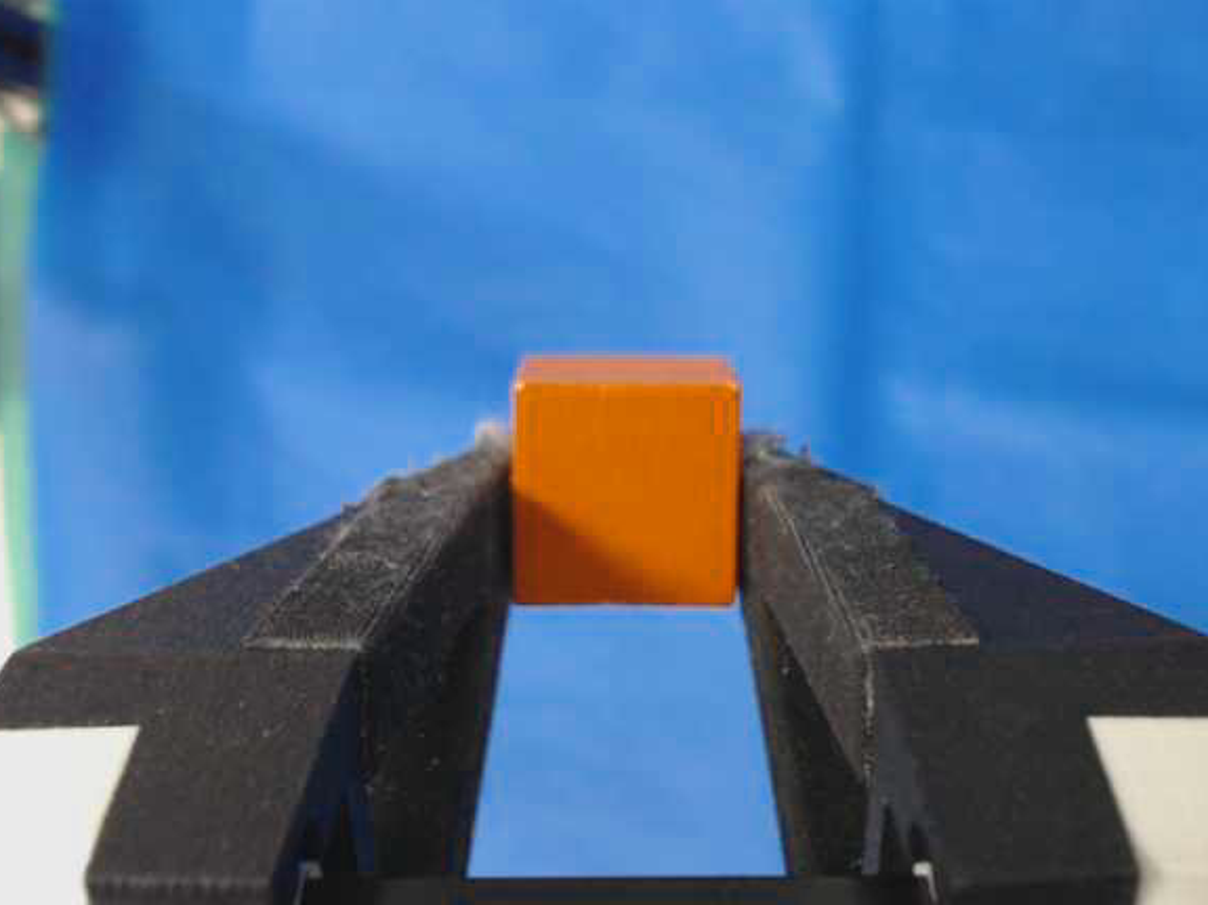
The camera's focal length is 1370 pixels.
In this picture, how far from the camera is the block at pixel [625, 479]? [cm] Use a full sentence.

Relative to the camera, the block at pixel [625, 479] sits at a depth of 15.0 cm.

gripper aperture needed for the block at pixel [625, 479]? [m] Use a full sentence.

The block at pixel [625, 479] has a width of 0.025 m.

